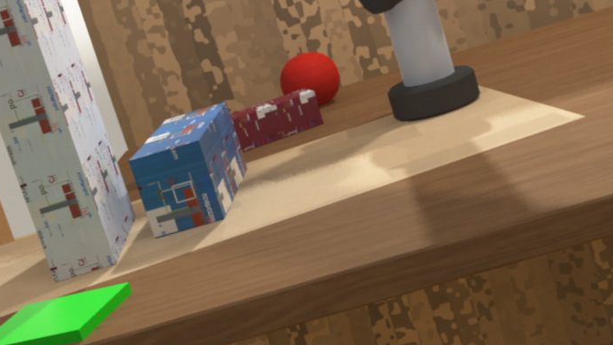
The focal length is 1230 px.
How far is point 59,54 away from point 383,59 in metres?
0.74

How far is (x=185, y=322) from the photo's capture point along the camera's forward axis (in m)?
0.90

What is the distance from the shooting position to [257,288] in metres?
0.91

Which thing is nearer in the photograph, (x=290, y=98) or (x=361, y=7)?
(x=290, y=98)

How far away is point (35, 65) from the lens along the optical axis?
1.08 metres

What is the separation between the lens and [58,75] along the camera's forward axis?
1118 millimetres

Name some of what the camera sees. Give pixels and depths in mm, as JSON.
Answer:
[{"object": "box", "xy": [46, 113], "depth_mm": 1087}, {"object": "tile", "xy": [51, 323], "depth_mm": 953}]

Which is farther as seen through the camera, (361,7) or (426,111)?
(361,7)

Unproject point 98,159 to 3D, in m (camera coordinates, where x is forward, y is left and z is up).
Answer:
(1.184, 0.199, 0.012)

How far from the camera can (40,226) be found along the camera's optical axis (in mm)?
1106

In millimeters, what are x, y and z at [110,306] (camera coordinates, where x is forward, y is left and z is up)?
(967, 153, -105)

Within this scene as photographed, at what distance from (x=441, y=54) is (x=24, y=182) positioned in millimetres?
484

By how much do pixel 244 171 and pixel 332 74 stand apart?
31.1 centimetres

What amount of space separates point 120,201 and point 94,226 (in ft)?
0.41

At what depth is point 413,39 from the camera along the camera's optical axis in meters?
1.33

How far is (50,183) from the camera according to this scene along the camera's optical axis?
109.9cm

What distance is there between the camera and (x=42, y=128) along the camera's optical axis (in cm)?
108.9

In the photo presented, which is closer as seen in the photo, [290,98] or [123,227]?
[123,227]
